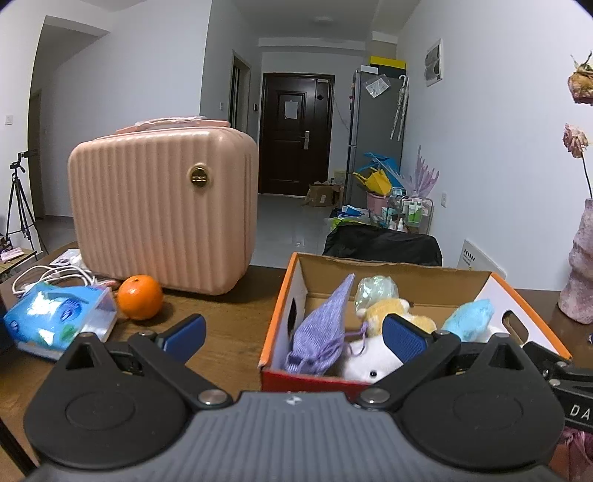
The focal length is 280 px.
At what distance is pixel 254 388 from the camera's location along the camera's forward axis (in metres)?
0.245

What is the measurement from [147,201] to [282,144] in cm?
437.6

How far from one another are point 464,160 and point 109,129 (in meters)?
3.236

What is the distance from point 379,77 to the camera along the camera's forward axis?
233.0 centimetres

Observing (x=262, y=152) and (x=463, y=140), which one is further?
(x=262, y=152)

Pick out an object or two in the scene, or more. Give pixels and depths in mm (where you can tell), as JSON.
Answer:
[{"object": "pink ribbed case", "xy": [163, 211], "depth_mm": 331}, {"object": "purple knit pouch", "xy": [326, 334], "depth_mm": 241}, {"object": "white plush", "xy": [371, 362], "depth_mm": 231}, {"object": "orange-edged cardboard box", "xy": [282, 297], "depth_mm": 277}, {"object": "blue tissue pack", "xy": [59, 319]}]

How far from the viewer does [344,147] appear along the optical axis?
169.42 inches

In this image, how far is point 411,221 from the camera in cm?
172.3

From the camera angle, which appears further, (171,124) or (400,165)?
(400,165)

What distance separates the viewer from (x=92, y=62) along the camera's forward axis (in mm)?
1999

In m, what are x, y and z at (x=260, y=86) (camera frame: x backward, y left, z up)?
(-3.978, 0.568, 2.649)

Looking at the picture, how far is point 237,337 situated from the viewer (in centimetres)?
31.8

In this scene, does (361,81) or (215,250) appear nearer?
(215,250)

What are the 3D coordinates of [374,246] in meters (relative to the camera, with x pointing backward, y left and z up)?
(-1.112, -0.327, 0.008)

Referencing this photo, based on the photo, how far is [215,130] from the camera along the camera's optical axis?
0.300m

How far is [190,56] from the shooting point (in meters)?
2.016

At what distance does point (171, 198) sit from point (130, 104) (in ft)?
9.218

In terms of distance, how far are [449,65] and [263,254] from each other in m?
2.126
